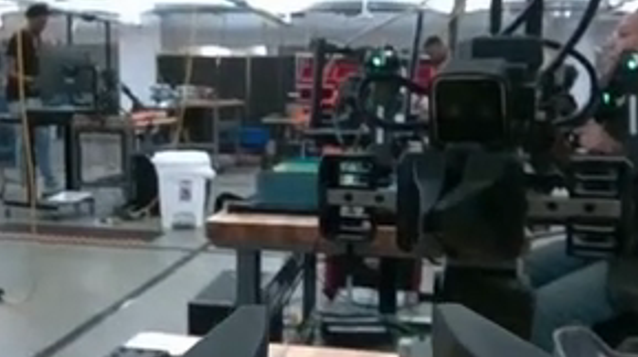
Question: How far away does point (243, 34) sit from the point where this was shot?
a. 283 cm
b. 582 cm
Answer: b

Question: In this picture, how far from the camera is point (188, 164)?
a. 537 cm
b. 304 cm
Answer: a

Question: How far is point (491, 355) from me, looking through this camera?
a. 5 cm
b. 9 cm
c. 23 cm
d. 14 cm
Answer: b

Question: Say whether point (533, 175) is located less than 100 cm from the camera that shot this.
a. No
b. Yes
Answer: b

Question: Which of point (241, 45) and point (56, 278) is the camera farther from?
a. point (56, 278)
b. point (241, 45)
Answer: b

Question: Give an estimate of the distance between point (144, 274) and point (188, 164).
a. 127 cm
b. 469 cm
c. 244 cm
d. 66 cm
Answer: a

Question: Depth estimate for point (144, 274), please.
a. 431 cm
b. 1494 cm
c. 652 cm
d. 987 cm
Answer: a

